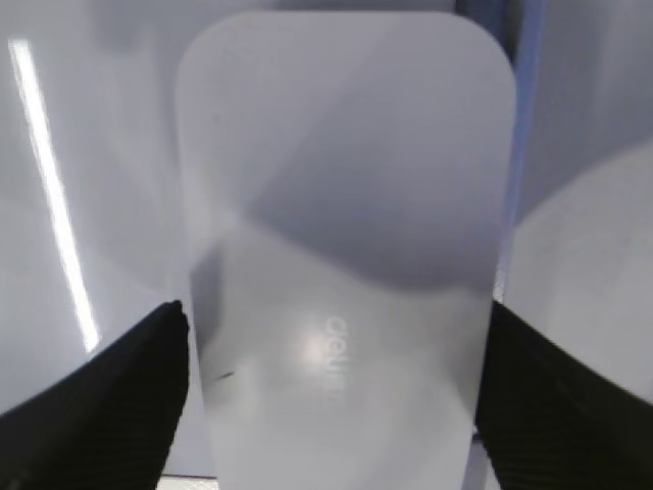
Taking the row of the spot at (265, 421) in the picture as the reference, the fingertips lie above it.
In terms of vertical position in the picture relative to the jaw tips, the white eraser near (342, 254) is further up.
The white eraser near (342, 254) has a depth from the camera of 9.7 centimetres.
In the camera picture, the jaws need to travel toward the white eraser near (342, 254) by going up.
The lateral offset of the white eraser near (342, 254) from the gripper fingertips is 0.3 centimetres right.
